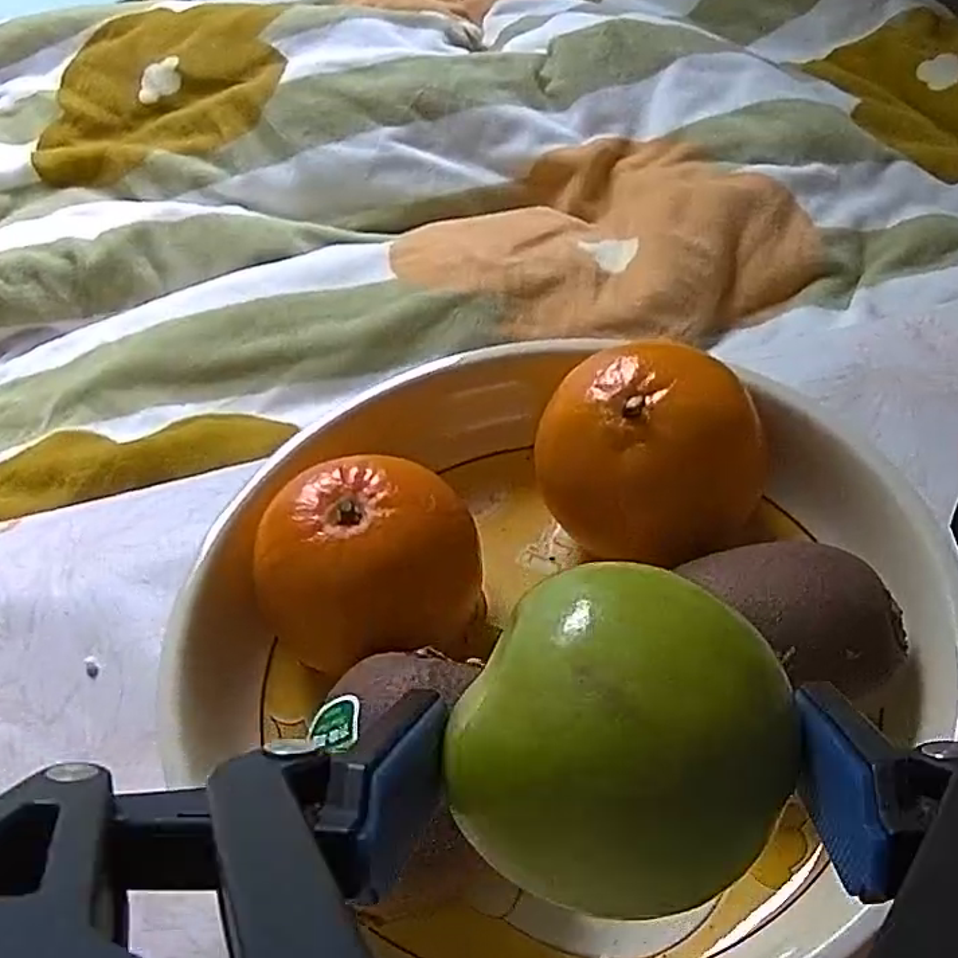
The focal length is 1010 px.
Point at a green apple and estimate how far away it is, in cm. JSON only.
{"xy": [625, 741], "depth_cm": 12.0}
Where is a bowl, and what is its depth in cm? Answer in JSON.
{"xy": [461, 414], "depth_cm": 29.7}
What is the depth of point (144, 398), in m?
0.591
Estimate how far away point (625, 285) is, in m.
0.632
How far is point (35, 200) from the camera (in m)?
0.735
